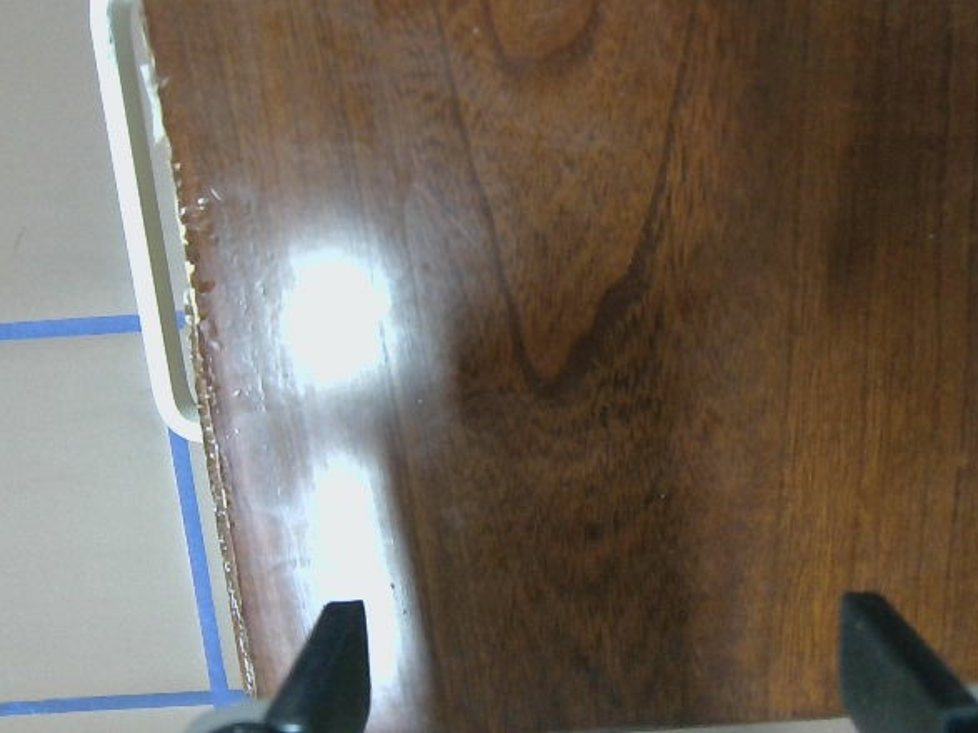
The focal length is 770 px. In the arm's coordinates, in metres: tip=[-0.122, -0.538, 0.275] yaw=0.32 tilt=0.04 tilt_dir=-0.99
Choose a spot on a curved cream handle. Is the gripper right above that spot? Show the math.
Curved cream handle: pixel (112, 4)
Going straight down, the gripper lands at: (578, 490)
Offset right in the image ≈ -0.149 m
Offset up in the image ≈ 0.155 m
Image right, in the arm's axes = (cos(yaw), sin(yaw)) = (cos(0.32), sin(0.32)) = (0.949, 0.315)
Image up, in the arm's axes = (-sin(yaw), cos(yaw)) = (-0.315, 0.949)
Move = offset right × image right + offset up × image up = -0.149 × (0.949, 0.315) + 0.155 × (-0.315, 0.949) = (-0.190, 0.100) m
New position = tip + move = (-0.122, -0.538) + (-0.190, 0.100) = (-0.312, -0.438) m
Length of the move = √((-0.190)² + 0.100²) = 0.215 m
Lined up (within 0.02 m)? 0.215 ≥ 0.02, so no
